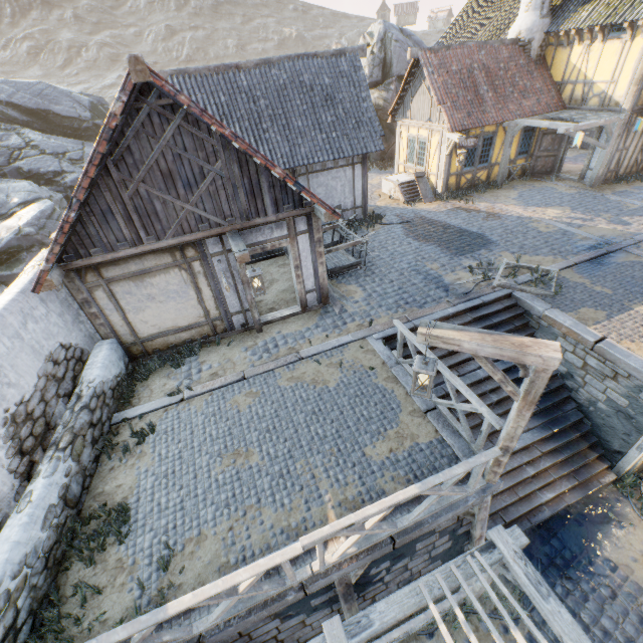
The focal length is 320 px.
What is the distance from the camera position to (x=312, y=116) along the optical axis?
38.6 feet

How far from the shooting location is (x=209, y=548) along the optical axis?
5.00 m

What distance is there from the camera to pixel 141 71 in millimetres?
4777

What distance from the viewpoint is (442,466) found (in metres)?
5.62

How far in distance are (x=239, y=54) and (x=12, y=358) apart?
239 ft

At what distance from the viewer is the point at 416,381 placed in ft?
14.5

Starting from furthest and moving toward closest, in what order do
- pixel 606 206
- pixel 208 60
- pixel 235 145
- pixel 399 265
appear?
pixel 208 60 > pixel 606 206 > pixel 399 265 > pixel 235 145

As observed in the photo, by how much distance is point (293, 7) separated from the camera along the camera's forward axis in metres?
75.1

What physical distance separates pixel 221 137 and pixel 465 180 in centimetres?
1372

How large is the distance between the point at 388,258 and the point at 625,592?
32.9 feet

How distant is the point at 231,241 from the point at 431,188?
1307 cm

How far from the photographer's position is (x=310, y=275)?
8969 mm

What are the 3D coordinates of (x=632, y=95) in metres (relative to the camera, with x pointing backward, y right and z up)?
(-12.92, 12.50, 9.07)

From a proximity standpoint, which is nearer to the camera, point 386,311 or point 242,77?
point 386,311

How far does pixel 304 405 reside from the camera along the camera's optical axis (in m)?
6.93

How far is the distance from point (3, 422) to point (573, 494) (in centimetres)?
1183

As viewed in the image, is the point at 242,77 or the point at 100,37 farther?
the point at 100,37

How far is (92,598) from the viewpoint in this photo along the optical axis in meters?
4.64

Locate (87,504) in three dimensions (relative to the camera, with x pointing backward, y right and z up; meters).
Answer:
(-5.71, -4.15, -3.26)

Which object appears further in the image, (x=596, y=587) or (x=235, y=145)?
(x=596, y=587)

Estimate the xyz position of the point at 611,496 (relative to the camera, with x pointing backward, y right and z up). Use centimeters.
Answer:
(-791, 713, -431)

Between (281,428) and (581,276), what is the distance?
9.81 meters

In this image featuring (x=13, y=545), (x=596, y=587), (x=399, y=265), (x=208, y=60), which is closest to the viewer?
(x=13, y=545)
